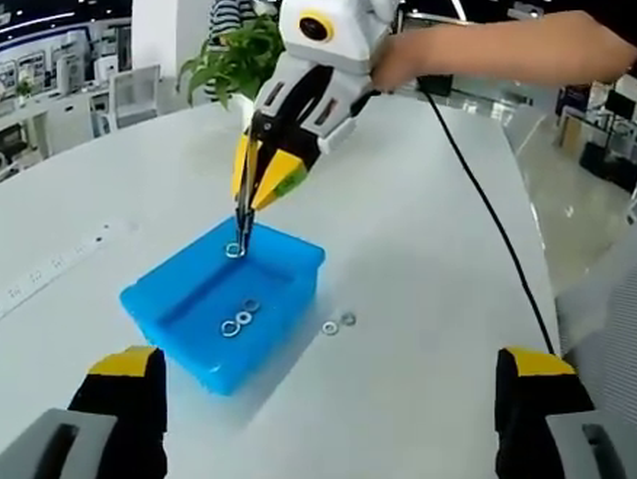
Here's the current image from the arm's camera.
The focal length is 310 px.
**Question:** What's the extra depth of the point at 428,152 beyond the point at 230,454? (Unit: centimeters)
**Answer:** Roughly 58.1 cm farther from the camera.

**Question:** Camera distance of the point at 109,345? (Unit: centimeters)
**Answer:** 23.5 cm, roughly.

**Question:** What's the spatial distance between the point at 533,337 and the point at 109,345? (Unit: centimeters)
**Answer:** Looks like 43.8 cm.

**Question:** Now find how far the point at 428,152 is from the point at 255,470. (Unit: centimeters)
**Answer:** They're about 78.5 cm apart.

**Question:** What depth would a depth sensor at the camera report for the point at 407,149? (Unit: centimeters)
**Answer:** Around 76.4 cm.

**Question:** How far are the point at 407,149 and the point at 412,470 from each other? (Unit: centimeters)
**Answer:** Just about 74.0 cm.

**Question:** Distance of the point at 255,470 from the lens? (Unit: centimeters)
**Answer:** It's roughly 16.9 cm from the lens.

